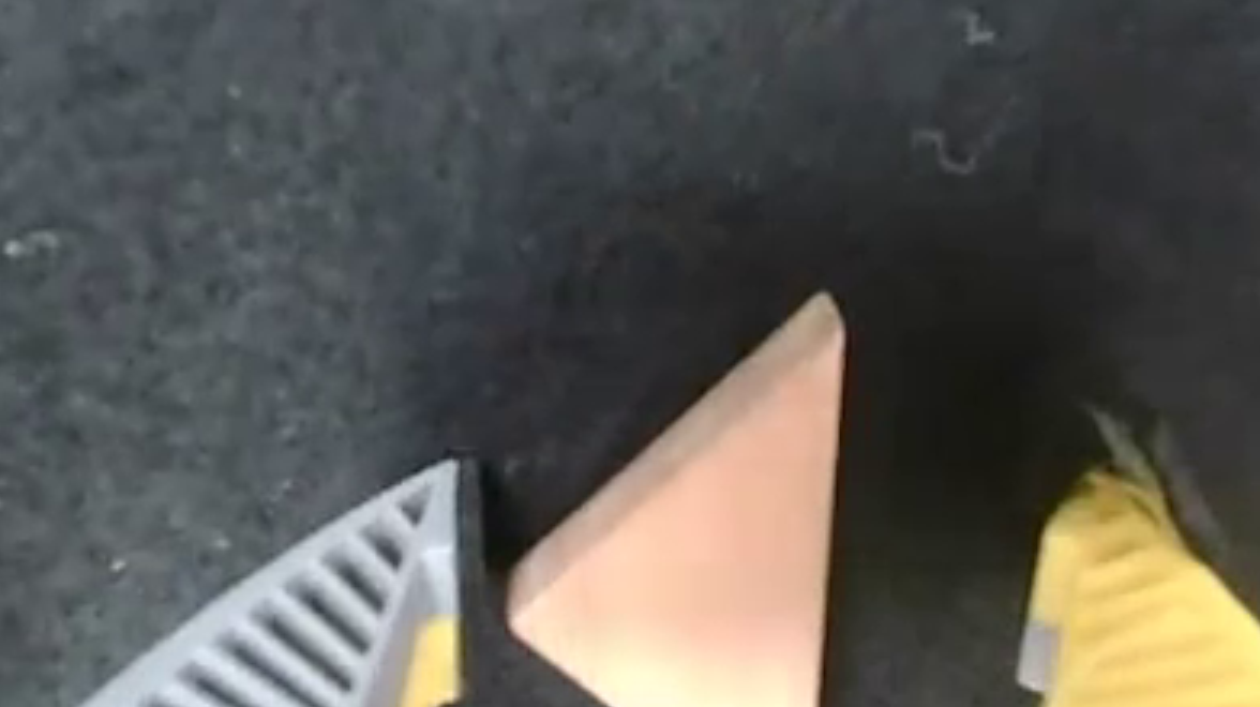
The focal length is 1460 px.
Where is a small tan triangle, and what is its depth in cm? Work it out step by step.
Pixel: (711, 563)
Endpoints: (527, 553), (826, 574)
Size in the image = √((826 - 527)² + (574 - 553)²) = 300 px
Physical size ≈ 2.3 cm
Depth = focal length × physical size / size in the image = 1460 × 2.3 / 300 = 11.2 cm
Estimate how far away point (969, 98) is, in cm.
10.1
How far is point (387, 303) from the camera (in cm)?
10.2
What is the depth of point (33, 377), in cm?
10.2
